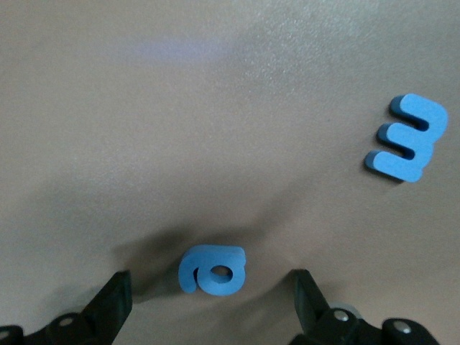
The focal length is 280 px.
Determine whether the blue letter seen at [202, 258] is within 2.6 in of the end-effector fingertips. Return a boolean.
true
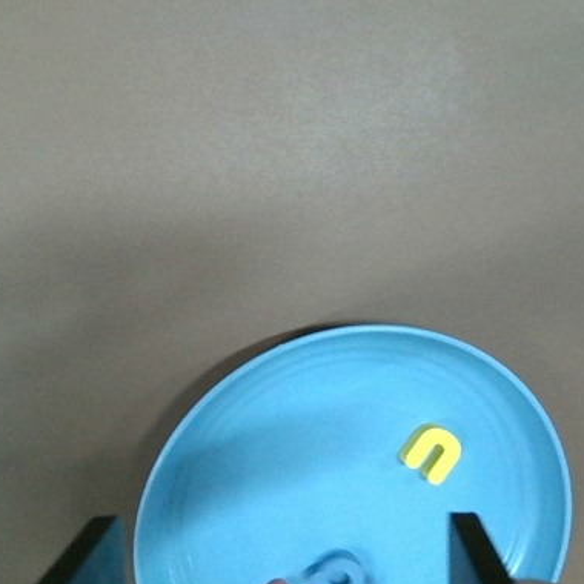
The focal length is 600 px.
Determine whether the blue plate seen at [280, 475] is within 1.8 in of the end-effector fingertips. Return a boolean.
false
